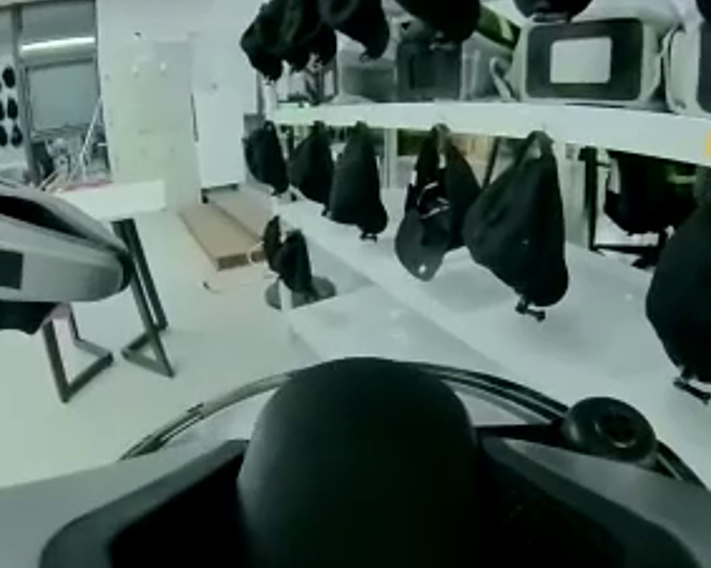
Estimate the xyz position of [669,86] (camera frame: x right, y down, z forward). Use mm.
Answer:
(489, -298, 440)

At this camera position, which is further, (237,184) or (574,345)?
(237,184)

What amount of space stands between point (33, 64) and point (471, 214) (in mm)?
4579

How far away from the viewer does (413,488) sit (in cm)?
8.7

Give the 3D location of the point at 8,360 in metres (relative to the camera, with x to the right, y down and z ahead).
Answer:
(-1.882, 0.450, 1.633)

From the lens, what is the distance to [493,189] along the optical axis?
51.0 cm

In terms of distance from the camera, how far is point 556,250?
47.9 cm

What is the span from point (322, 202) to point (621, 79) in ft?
2.594

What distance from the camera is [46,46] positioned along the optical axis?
9.032 ft

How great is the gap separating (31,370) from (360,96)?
2.025 m

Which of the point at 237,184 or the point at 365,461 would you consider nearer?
the point at 365,461

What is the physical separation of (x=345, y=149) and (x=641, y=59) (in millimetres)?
613

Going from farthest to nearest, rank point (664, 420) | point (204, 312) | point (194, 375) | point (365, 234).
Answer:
1. point (204, 312)
2. point (194, 375)
3. point (365, 234)
4. point (664, 420)

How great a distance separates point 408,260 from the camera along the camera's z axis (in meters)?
0.757

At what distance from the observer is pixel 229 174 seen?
413.0 centimetres

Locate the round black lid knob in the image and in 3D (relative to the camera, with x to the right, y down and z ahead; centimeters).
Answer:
(358, 483), at (0.1, 4.8, 8.7)

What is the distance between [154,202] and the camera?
134.3cm

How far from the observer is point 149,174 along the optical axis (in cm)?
375.9
